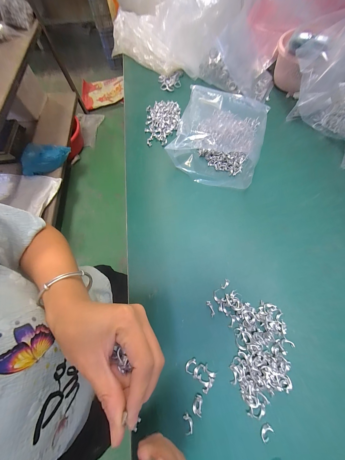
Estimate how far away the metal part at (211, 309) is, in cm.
27.5
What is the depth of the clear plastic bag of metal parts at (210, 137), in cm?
39.5
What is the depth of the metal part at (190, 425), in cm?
22.3
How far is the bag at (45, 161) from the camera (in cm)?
102.8
